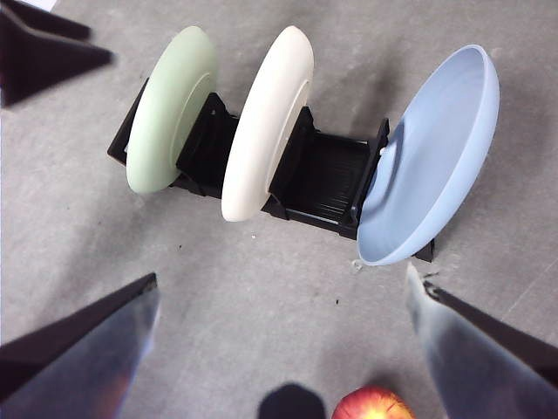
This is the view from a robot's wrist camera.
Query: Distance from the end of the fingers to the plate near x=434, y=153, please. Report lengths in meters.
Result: 0.277 meters in a straight line.
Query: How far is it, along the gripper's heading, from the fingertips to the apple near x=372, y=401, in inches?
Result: 4.9 inches ahead.
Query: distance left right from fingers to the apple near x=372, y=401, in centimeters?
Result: Roughly 7.0 centimeters right for the apple near x=372, y=401.
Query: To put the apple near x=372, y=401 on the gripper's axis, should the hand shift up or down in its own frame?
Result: It's down.
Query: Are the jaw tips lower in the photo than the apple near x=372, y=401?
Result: No.
